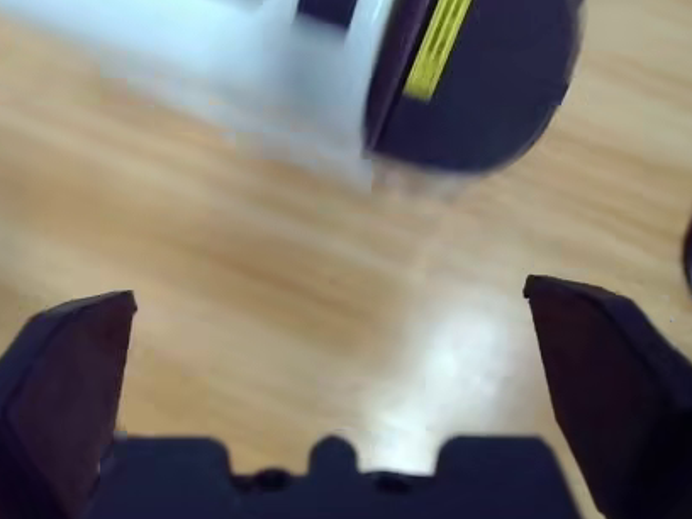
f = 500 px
> please estimate depth for the point at (506, 148)
Roughly 9.0 inches from the viewpoint.
> need distance the point at (282, 27) to the point at (61, 138)
Somewhere around 12.4 inches.
> Tell me whether the point at (99, 267) is closer to the camera than the point at (211, 31). Return a boolean.
false
> Measure the point at (251, 453) to the point at (640, 502), straight line.
~14.9 inches
> How far is the point at (506, 148) away from the point at (211, 31)?
My estimate is 5.1 inches.
> Which would the camera see as farther away: the point at (251, 453) or the point at (640, 502)?
The point at (251, 453) is the farther one.
> Which is the closer of the two, the point at (61, 138) or the point at (282, 27)?
The point at (282, 27) is in front.
